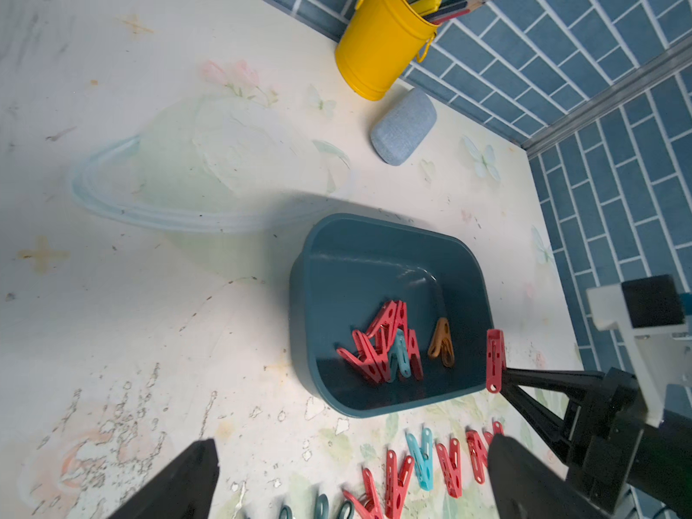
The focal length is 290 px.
distance camera pixel (74, 247)
Use cm.
21.5 cm.

distance camera pixel (9, 208)
Use cm.
20.3 cm.

distance camera pixel (689, 357)
Use cm.
16.9 cm.

distance camera pixel (490, 235)
Use cm.
53.0 cm.

distance camera pixel (437, 217)
Use cm.
45.8 cm.

distance camera pixel (208, 452)
Use cm.
8.5 cm.

